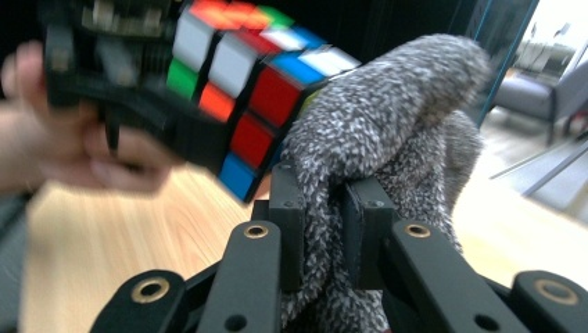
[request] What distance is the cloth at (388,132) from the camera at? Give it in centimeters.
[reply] 9.0 cm.
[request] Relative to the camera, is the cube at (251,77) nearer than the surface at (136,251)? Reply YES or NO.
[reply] YES.
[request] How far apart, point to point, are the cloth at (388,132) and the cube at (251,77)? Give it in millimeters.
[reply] 48 mm.
